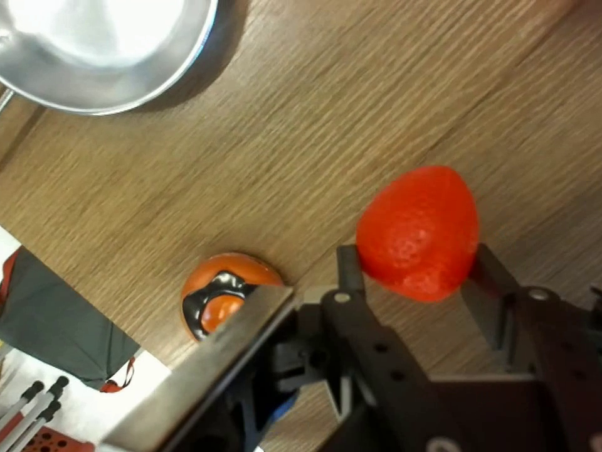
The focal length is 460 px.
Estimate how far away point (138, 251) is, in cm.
27.0
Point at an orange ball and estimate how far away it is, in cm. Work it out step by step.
Position in the image: (422, 228)
Edges: (384, 287), (463, 180)
Size in pixels = √((463 − 384)² + (287 − 180)²) = 133 px
Real size ≈ 4.8 cm
Depth = focal length × real size / size in pixels = 460 × 4.8 / 133 = 16.6 cm
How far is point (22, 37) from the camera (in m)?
0.229
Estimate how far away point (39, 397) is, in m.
1.132
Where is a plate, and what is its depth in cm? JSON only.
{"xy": [96, 49], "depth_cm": 23.5}
